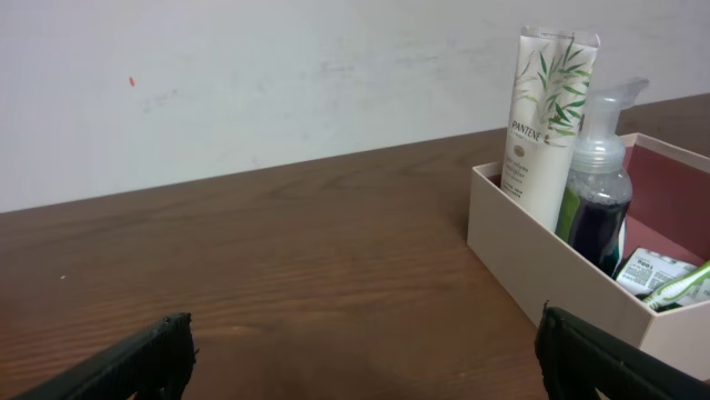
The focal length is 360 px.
[request] From where the fingers are now, what move reaches the white tube at x=556, y=51? Give all three directions. Use a full sentence.
[reply] The move that takes the tool tip to the white tube at x=556, y=51, in its own frame, is 13.3 cm to the right, 5.6 cm up and 18.8 cm forward.
[request] Suppose you drive the end effector forward by 20 cm. Would you still come up short of the container at x=544, y=272?
[reply] No
[request] Would the gripper have to move left or right to meet the container at x=544, y=272? Use a full sentence.
[reply] Compared with the jaws, the container at x=544, y=272 is off to the right.
